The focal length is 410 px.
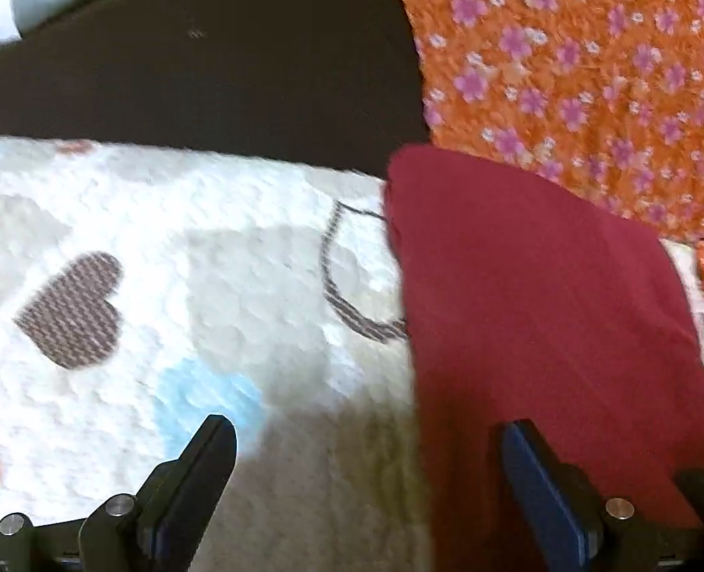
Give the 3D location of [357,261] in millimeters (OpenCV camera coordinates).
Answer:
(3, -15, 259)

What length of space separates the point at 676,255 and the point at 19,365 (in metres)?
0.66

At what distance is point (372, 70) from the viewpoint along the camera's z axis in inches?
13.19

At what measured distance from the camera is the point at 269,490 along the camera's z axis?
0.15 meters

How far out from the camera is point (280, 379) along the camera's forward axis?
7.41 inches

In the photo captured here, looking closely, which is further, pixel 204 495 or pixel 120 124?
pixel 120 124

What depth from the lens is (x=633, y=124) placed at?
1.130 ft

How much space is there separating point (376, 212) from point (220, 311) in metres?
0.15

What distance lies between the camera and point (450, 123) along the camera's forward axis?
1.210ft

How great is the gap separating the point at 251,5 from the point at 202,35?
5.2 cm

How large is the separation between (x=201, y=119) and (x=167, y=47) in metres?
0.08

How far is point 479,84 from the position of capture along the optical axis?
34.0 cm

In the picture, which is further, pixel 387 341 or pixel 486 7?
pixel 486 7

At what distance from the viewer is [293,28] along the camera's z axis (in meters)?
0.31

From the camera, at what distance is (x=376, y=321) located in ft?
0.74

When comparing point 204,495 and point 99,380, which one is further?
point 99,380

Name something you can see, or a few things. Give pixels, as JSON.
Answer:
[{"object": "dark red garment", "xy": [541, 352]}]

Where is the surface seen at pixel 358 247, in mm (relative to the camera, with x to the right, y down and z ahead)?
(4, -25, 269)
